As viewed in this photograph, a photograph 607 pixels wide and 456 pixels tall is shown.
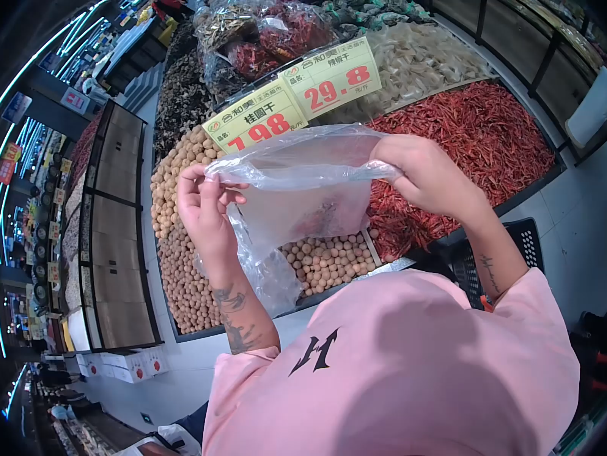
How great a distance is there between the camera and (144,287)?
2146mm

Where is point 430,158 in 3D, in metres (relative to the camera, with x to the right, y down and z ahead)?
(0.129, -0.070, 0.203)

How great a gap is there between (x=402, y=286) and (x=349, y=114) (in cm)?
49.7

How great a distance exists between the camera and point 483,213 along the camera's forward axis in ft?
0.693

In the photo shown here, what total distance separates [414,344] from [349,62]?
1.720 feet

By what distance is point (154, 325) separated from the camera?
2.005 m

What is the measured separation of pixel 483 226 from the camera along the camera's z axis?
0.700ft

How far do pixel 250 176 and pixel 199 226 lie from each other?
0.081m

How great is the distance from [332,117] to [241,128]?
28.3cm

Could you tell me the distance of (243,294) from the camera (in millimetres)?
318

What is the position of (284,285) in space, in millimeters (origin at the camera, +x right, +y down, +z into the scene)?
(-49, 145, 578)

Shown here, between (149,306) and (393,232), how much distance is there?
8.607 ft

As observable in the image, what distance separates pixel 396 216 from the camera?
55.6 centimetres

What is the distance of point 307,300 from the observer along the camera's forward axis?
0.612m

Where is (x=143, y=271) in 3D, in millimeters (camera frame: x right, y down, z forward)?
(-1892, 515, 2241)

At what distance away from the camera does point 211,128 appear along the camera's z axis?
46.6 centimetres

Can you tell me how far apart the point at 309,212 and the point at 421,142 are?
0.253 meters

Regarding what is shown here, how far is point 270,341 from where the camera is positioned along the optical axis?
0.375 m
